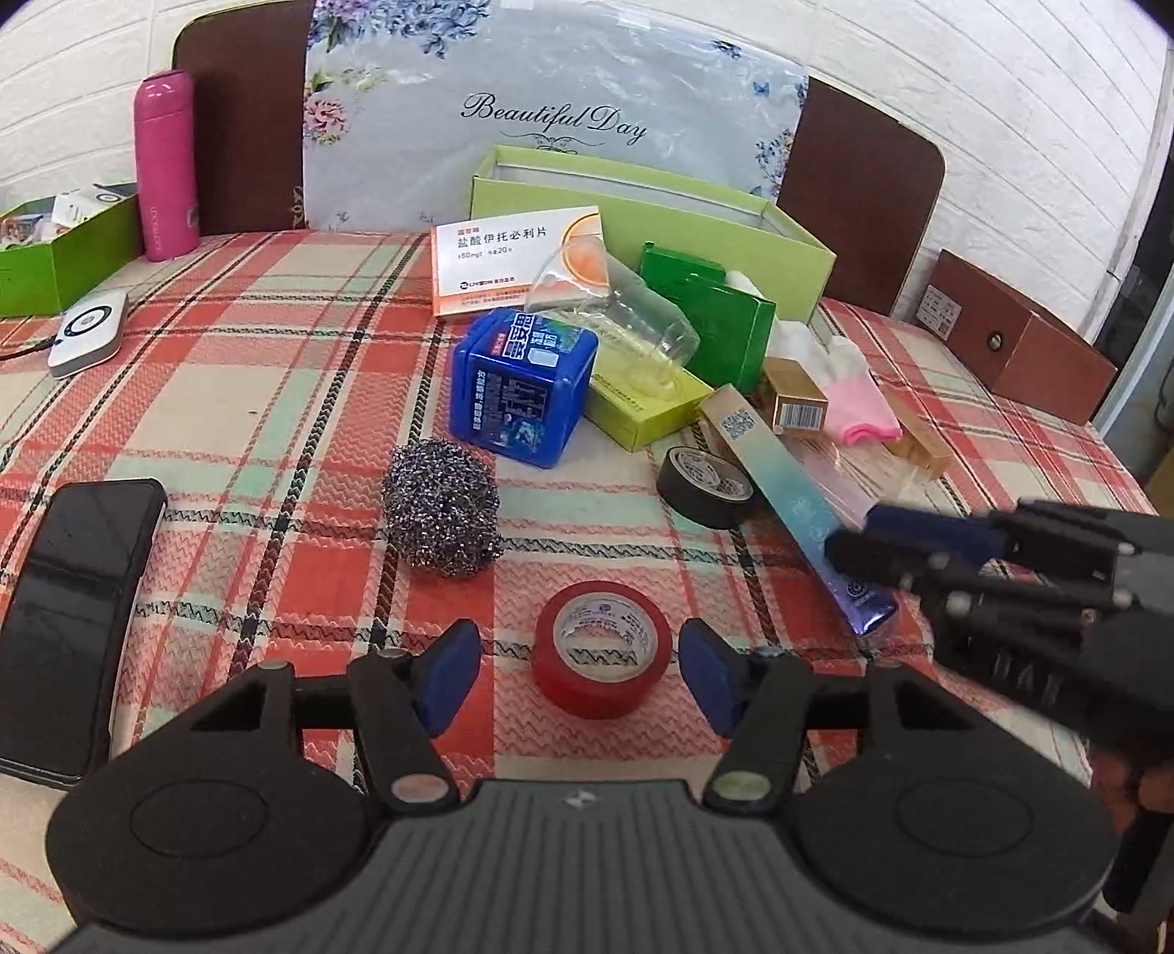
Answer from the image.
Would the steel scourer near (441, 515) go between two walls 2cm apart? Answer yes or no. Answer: no
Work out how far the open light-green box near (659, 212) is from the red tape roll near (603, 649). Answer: about 29.3cm
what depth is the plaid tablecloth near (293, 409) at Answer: about 25.5cm
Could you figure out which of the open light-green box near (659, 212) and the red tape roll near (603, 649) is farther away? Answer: the open light-green box
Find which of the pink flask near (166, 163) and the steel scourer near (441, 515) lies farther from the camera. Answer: the pink flask
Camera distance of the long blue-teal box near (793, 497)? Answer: about 22.3cm
